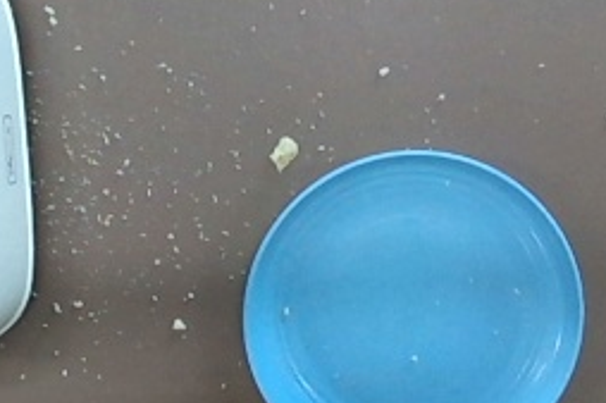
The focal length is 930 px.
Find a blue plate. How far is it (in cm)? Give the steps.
Position in the image: (416, 284)
Edges: (264, 390), (565, 240)
Apparent size = √((565 - 264)² + (390 - 240)²) = 336 px
Actual size ≈ 19.6 cm
Distance from the camera = focal length × actual size / apparent size = 930 × 19.6 / 336 = 54.2 cm
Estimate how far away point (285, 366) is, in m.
0.553
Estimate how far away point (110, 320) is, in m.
0.559
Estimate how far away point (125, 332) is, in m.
0.560
